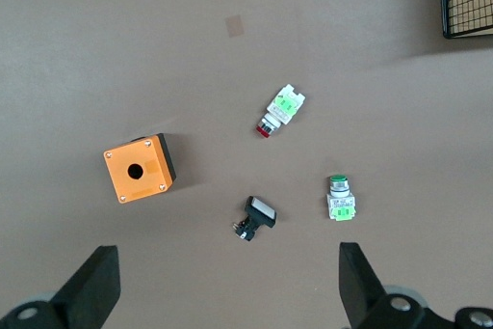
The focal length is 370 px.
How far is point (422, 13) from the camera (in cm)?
55.8
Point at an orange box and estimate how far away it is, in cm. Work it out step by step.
Position in the image: (140, 165)
Endpoints: (110, 178), (170, 159)
Span in the image = √((170 − 110)² + (178 − 159)²) = 63 px
Physical span ≈ 8.6 cm
Depth = focal length × physical span / span in the image = 370 × 8.6 / 63 = 50.5 cm
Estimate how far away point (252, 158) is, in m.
0.578
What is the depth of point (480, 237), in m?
0.589
